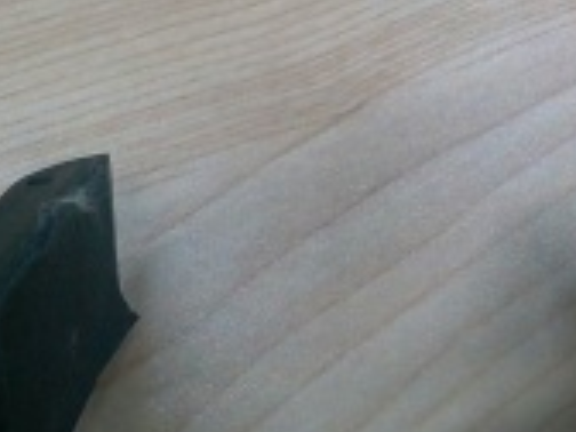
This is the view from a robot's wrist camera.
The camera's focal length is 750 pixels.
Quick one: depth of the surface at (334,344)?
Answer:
Roughly 10.2 cm from the viewpoint.
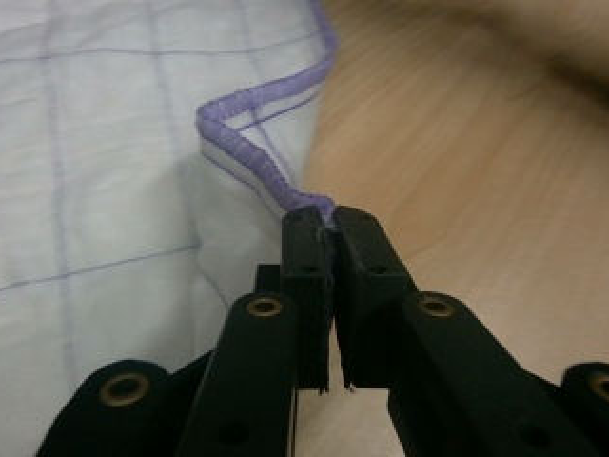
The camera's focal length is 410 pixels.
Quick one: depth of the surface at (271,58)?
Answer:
Roughly 20.6 cm from the viewpoint.
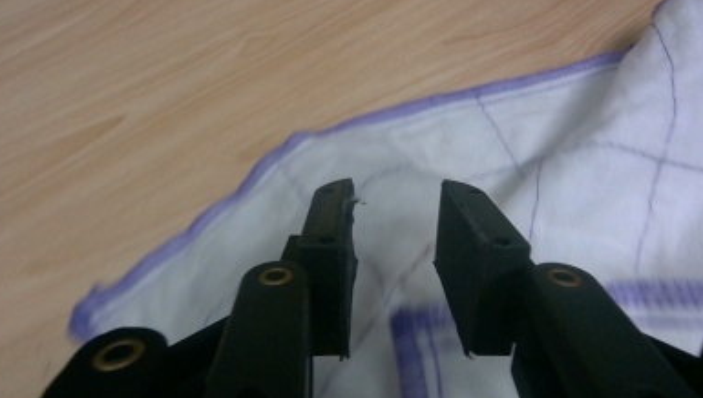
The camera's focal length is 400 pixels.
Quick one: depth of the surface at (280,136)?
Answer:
Roughly 17.9 cm from the viewpoint.
